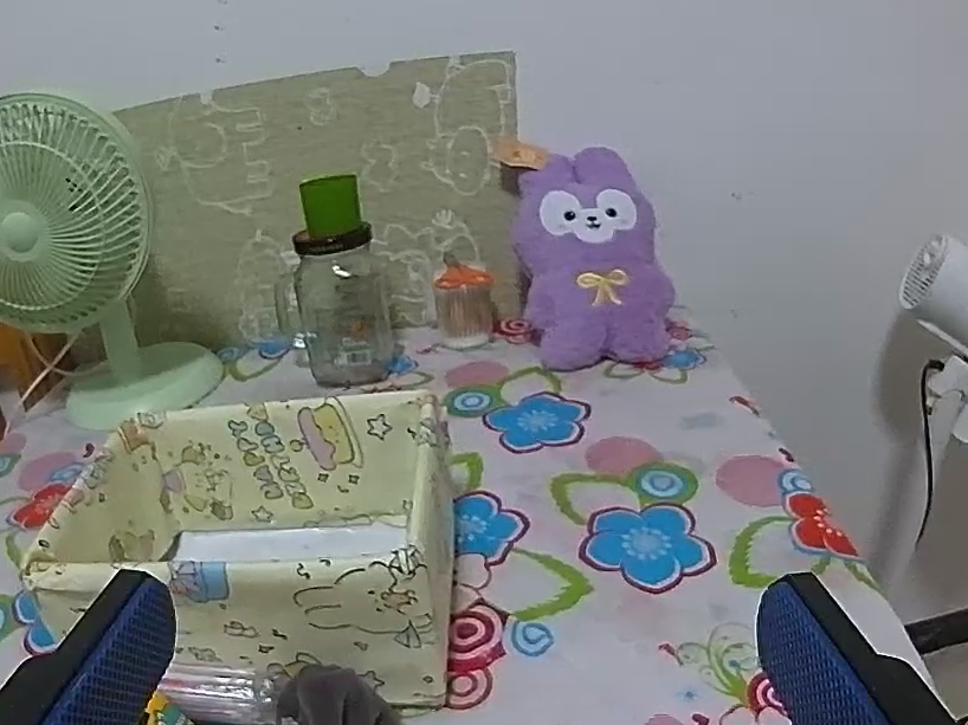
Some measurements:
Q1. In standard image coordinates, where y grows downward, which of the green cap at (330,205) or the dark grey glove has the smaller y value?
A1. The green cap.

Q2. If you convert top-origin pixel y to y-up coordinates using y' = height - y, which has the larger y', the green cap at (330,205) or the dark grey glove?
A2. The green cap.

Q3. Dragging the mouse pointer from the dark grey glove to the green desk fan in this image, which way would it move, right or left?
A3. Left.

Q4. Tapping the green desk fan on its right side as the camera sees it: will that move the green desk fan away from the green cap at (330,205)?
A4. Yes.

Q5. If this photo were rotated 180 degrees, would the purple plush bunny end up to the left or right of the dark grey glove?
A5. Left.

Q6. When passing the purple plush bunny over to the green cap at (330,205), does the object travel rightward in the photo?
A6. No.

